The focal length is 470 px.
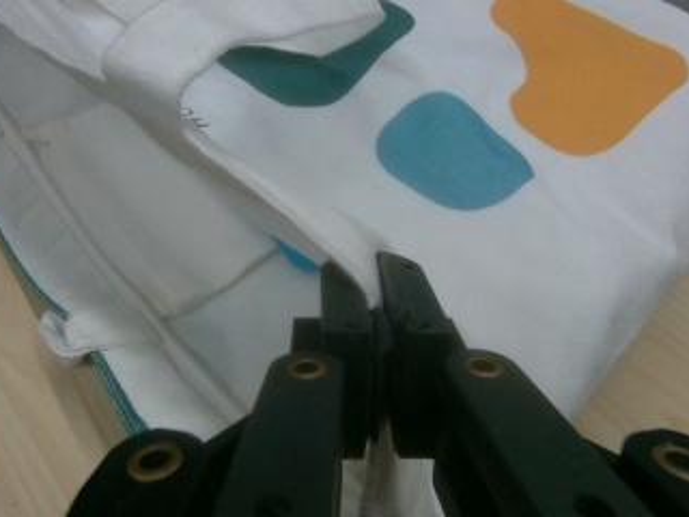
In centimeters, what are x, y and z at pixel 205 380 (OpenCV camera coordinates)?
(-5.5, 4.8, 18.4)

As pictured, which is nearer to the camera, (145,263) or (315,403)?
(315,403)

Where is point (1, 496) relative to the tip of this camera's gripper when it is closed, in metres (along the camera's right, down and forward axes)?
(-0.125, 0.078, 0.046)

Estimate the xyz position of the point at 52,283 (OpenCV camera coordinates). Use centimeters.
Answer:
(-12.8, 1.1, 19.8)

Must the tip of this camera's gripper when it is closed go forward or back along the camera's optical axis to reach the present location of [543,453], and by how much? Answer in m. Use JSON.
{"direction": "back", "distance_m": 0.058}

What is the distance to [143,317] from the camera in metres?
0.195

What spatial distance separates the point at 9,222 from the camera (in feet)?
0.695

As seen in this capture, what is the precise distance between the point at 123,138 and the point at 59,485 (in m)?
0.158

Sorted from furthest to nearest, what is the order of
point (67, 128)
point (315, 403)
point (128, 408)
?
point (67, 128), point (128, 408), point (315, 403)

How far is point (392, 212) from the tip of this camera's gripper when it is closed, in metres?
0.115

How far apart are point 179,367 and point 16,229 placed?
10.7 centimetres

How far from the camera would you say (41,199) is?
0.220 meters

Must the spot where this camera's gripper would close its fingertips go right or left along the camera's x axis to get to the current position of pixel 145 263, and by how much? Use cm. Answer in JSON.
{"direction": "left", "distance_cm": 9.3}

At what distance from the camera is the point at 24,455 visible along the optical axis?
6.55 inches

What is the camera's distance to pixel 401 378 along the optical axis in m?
0.078

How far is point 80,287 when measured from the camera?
0.652 ft

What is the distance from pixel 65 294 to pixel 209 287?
63mm

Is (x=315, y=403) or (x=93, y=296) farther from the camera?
(x=93, y=296)

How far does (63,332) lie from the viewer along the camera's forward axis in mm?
186

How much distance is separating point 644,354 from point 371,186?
155mm

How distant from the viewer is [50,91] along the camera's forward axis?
0.800 feet

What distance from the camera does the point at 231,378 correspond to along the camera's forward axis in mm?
186

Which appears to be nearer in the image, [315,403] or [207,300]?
[315,403]

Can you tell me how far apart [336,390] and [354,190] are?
0.172m

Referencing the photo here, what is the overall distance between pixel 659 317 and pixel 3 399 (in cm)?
30.3

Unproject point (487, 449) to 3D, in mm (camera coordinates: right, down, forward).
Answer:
(17, 23, 57)

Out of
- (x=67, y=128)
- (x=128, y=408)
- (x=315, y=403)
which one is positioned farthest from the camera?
(x=67, y=128)
